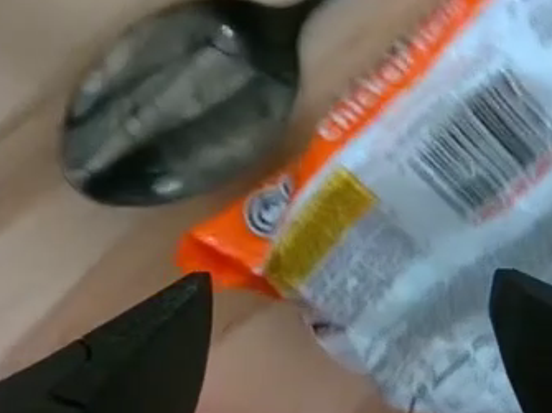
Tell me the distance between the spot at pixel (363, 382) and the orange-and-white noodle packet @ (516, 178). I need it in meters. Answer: Around 0.081 meters.
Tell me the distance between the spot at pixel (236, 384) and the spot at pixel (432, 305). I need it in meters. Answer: Around 0.067 meters.
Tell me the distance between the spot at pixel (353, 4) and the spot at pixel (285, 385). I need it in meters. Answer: Around 0.113 meters.
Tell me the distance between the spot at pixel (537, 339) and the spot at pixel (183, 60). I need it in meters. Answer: Around 0.092 meters.
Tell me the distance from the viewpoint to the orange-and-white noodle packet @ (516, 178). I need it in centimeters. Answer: Around 11.8 centimeters.
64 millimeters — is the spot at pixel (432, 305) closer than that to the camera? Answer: No.
